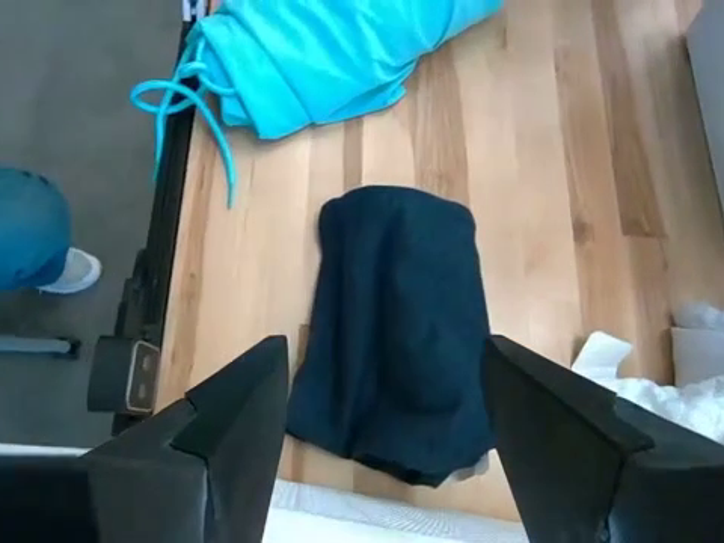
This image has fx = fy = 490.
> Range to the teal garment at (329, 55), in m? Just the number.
0.383
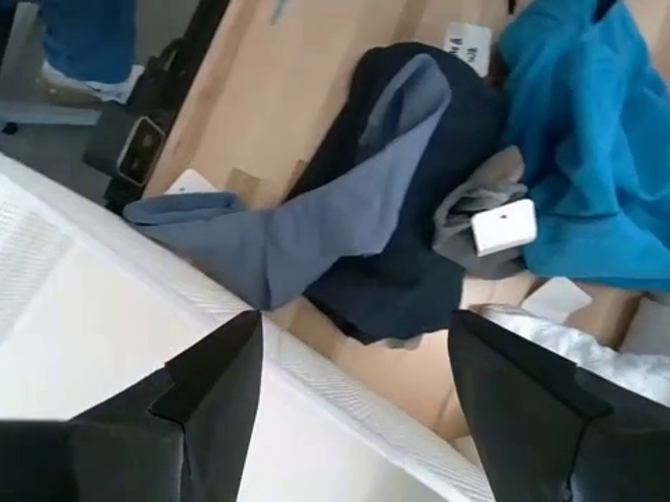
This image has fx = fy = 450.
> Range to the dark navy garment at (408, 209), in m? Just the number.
0.291
